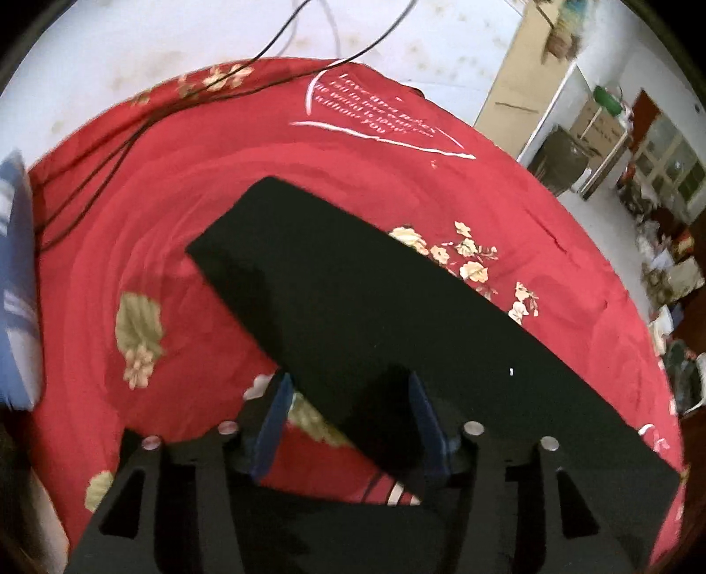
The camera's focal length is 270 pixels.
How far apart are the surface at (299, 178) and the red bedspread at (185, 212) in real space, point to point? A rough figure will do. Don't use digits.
Nine centimetres
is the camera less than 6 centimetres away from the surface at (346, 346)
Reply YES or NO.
NO
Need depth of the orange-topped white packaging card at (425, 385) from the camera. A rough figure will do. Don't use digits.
No orange-topped white packaging card in this image
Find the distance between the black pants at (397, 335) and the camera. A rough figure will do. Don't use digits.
Fifteen centimetres
